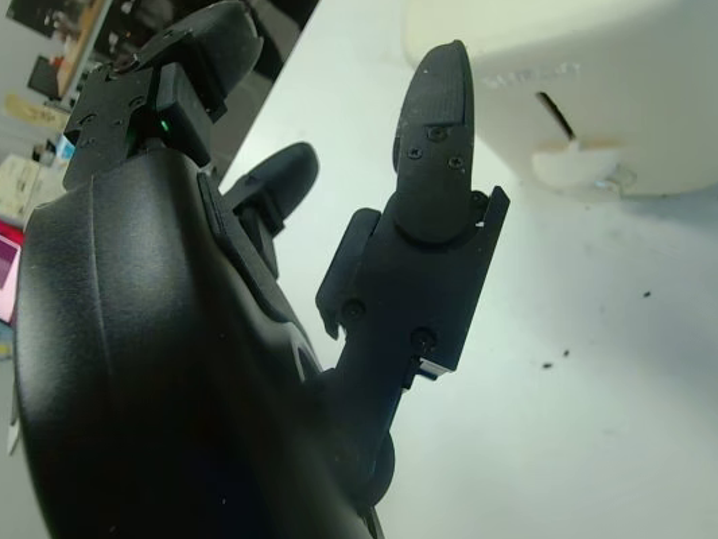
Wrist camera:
Am I right that the spot at pixel (375, 103) is closer to the camera than the spot at pixel (714, 233), or not? (yes/no)
no

Using depth, how far is the spot at pixel (527, 387) from the spot at pixel (375, 103)? Measure in mm. No need to be exact. Don't use digits.
three hundred four millimetres

Give me the depth of the spot at pixel (608, 97). Measure in mm. No need to be exact. Don't use digits.
one hundred sixty-six millimetres

closer to camera: the spot at pixel (47, 80) or the spot at pixel (606, 446)?
the spot at pixel (606, 446)

depth of the spot at pixel (527, 387)
Measure in mm. No need to be exact. Don't use digits.
two hundred sixty-four millimetres

